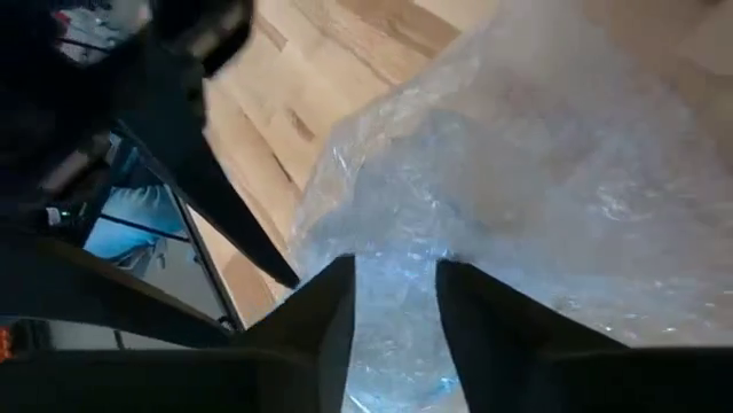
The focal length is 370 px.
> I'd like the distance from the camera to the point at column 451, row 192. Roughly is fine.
~25 centimetres
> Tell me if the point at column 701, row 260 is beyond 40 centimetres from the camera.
no
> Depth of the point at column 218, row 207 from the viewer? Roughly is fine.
~12 centimetres
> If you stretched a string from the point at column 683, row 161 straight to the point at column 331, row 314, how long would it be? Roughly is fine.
~21 centimetres
